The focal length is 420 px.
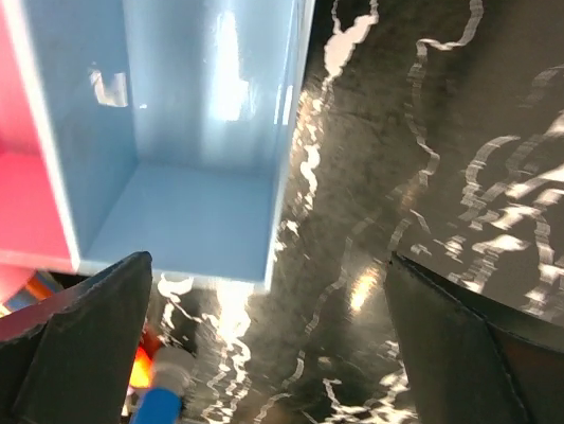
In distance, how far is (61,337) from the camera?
85 millimetres

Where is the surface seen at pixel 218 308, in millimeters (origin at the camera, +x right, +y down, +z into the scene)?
(-43, 66, 280)

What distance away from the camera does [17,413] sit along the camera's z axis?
0.229 ft

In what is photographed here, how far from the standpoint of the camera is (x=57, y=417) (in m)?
0.083

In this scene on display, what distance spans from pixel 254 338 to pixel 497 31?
0.769 ft

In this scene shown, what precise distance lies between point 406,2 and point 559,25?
58mm

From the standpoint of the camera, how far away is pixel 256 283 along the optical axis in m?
0.157

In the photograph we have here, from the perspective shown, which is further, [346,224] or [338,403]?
[338,403]

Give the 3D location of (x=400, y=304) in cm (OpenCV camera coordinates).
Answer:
(3.8, 2.9, 13.3)

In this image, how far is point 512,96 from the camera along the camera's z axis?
6.92 inches

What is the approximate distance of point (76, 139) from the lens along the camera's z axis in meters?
0.137

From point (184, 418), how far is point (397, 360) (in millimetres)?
212

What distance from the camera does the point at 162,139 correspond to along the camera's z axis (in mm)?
200

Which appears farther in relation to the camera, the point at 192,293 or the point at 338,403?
the point at 338,403

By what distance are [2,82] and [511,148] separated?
0.237m

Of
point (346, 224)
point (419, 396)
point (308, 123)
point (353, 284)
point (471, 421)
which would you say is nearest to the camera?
point (471, 421)

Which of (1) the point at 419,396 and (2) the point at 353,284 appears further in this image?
(2) the point at 353,284

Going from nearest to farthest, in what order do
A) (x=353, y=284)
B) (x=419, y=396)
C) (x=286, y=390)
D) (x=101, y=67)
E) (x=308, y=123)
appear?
(x=419, y=396), (x=101, y=67), (x=308, y=123), (x=353, y=284), (x=286, y=390)

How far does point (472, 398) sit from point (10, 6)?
0.140 m

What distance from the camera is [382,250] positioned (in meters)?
0.235

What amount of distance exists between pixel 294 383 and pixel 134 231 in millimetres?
215

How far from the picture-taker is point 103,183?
0.540 ft

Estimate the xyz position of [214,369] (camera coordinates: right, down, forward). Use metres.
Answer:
(-0.054, 0.124, 0.327)
